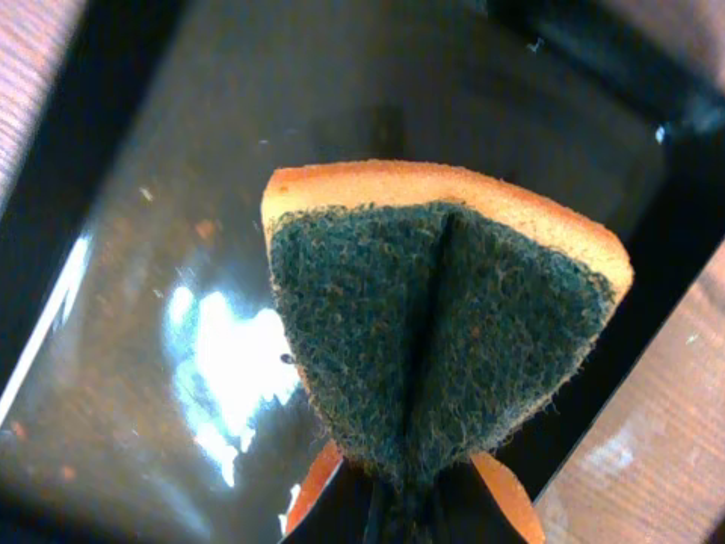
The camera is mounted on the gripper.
Camera-to-rectangular tray near column 213, row 91 range?
[a] 48 millimetres
[b] 164 millimetres
[c] 26 millimetres
[d] 89 millimetres
Answer:
b
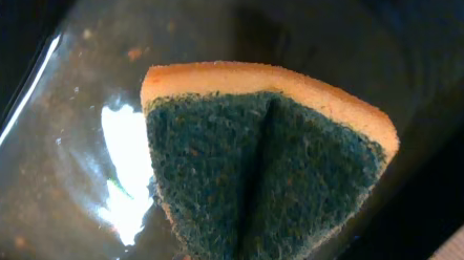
Camera-to-sponge near column 273, row 149 range?
[a] 124 millimetres
[b] 43 millimetres
[c] 212 millimetres
[d] 73 millimetres
Answer:
d
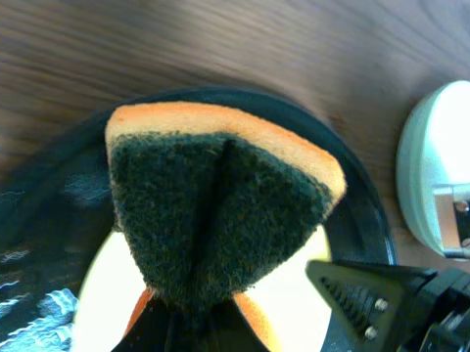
Camera-to-sponge near column 227, row 187 range?
[a] 13 millimetres
[b] 41 millimetres
[c] 23 millimetres
[d] 72 millimetres
Answer:
d
